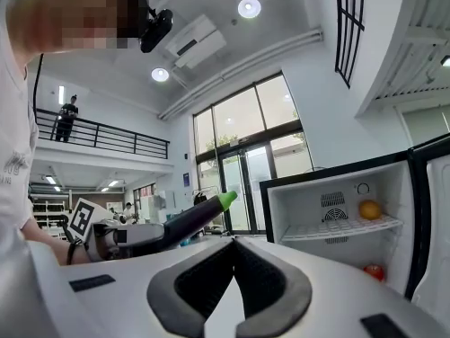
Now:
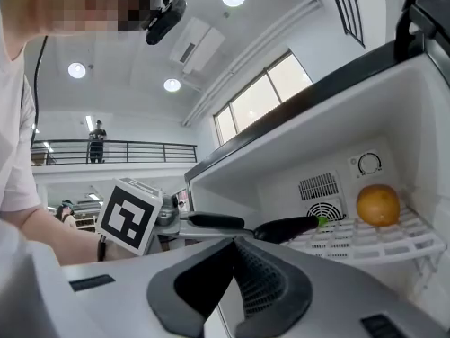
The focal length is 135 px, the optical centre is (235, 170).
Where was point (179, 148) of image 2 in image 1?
[151, 141]
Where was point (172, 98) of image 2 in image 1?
[155, 88]
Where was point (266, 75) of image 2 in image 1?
[254, 88]
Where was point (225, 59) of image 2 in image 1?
[218, 63]
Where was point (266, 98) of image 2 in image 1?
[248, 111]
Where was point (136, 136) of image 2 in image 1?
[109, 118]
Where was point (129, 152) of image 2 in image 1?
[98, 136]
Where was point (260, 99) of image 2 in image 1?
[242, 109]
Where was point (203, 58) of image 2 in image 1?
[198, 57]
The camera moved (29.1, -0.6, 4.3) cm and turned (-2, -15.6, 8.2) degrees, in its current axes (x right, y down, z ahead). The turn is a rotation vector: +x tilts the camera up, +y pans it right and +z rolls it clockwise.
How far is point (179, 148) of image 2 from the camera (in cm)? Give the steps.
In image 1: (151, 141)
Lens distortion: too large to triangulate
Estimated depth ≈ 481.9 cm
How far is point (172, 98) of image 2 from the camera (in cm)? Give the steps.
In image 1: (155, 88)
Lens distortion: too large to triangulate
Estimated depth ≈ 453.0 cm
